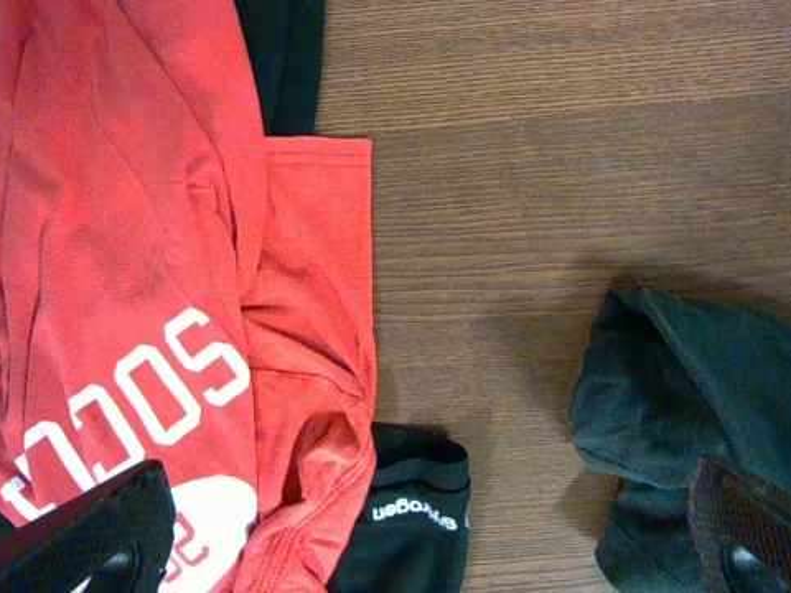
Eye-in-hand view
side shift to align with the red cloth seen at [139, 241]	0.15 m left.
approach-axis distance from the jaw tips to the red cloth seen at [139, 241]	0.19 m.
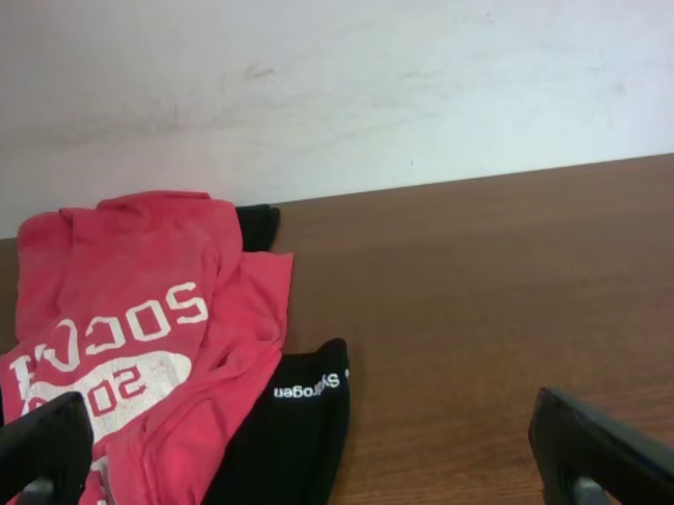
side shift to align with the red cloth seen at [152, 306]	0.14 m left.
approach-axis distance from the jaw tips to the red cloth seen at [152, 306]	0.26 m.
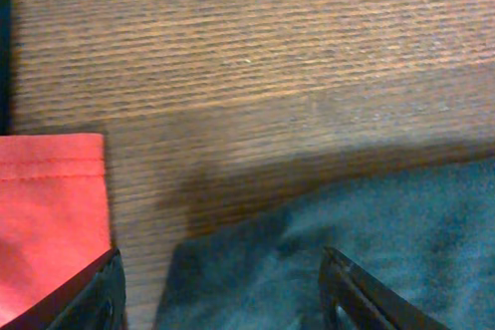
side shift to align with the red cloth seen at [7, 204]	0.07 m left.
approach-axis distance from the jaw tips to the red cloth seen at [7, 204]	0.02 m.
